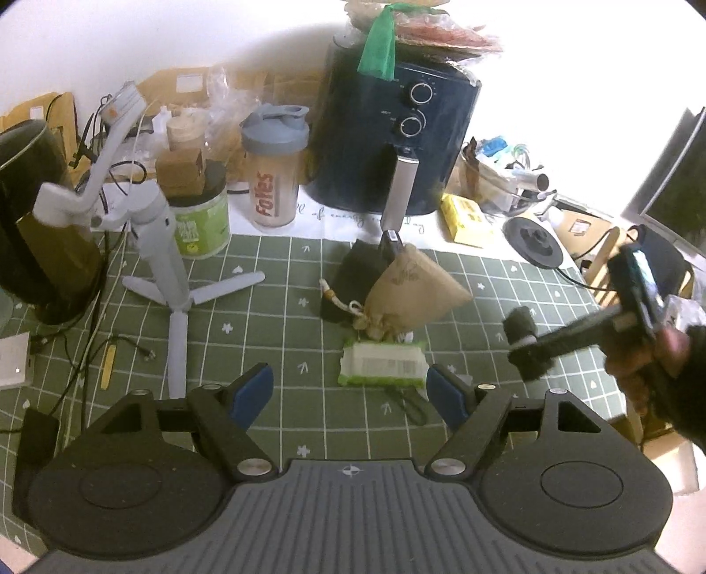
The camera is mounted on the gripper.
How far does the camera sit from the spot at pixel (578,157)?

81.1 cm

How far does the camera sit from the spot at pixel (451,68)?

35.6 cm

How far does the camera sit from the spot at pixel (598,284)?

62.7 cm

How far does the camera sit from the spot at pixel (114,284)?

39.4 cm

How far does the camera sit from the spot at pixel (339,126)?

44.9 cm

How far does the camera sit from the spot at pixel (255,396)?

11.8 cm

How far back from the lens is the spot at pixel (468,110)?

43.2 cm

The spot at pixel (451,68) from the spot at pixel (339,126), distance?

18.9 cm

